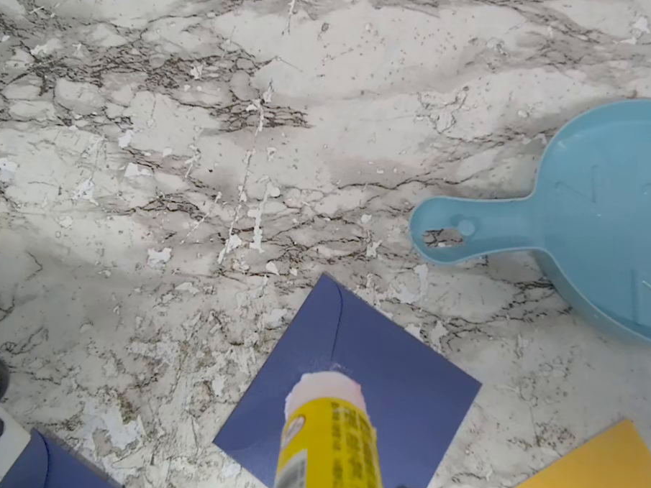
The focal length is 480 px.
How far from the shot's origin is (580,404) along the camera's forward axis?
273 millimetres

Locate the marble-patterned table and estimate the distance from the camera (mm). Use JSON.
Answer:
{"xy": [145, 121], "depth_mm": 337}

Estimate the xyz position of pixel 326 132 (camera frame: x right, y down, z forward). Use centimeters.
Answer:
(0.1, -7.0, 32.9)

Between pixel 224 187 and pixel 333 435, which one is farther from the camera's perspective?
pixel 224 187

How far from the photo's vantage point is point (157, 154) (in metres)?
0.329

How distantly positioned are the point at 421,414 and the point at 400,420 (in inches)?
0.49

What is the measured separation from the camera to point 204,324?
0.963ft

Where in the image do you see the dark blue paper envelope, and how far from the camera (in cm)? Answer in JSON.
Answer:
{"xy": [402, 394], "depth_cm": 27.7}

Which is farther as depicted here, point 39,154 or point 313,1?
point 313,1

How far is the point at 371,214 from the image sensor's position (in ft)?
1.019

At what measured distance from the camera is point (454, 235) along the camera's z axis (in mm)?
302

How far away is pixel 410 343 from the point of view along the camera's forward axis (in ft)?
0.936

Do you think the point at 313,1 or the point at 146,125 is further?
the point at 313,1

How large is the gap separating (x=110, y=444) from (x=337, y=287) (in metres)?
0.158

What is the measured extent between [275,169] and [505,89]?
165mm

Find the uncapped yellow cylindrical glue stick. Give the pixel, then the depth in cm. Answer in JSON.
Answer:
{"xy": [327, 449], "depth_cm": 8.8}

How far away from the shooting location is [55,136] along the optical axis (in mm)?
336

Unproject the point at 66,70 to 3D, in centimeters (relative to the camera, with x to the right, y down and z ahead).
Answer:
(-19.0, -11.9, 35.2)

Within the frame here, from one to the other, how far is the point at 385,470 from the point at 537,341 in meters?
0.112

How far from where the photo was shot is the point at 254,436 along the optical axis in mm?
272
